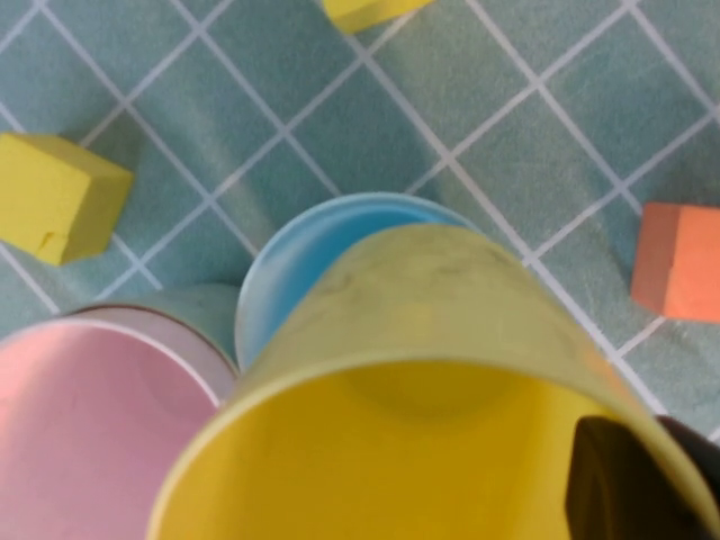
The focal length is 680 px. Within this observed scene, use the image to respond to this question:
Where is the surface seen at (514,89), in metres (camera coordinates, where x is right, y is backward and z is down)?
(0.057, -0.240, -0.067)

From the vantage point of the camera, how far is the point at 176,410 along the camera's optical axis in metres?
0.256

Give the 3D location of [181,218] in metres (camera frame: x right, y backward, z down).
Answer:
(-0.065, -0.263, -0.023)

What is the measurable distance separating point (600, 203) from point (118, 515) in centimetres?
19.0

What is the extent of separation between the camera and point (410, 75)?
24.4cm

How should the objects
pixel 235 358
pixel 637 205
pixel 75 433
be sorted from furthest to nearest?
1. pixel 637 205
2. pixel 75 433
3. pixel 235 358

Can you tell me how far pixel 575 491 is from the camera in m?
0.113

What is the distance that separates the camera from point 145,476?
0.750 ft

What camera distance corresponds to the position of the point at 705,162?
0.236 meters

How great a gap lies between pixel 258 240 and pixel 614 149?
0.436 feet

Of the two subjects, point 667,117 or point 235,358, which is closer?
point 235,358

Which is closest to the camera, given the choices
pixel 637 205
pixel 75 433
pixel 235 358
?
pixel 235 358

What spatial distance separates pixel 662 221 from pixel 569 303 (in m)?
0.043

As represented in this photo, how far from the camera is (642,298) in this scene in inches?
9.33

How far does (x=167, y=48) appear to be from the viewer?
252mm

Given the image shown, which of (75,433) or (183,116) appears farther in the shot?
(183,116)

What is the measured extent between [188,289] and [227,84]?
8.0 centimetres

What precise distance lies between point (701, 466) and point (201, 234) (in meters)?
0.204

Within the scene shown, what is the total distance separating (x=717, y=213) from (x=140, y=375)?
0.204m

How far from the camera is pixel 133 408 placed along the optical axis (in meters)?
0.243

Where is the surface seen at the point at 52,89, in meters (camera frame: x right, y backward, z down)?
(-0.113, -0.260, -0.072)

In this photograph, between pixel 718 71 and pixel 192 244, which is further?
pixel 192 244

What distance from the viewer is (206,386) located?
0.532ft
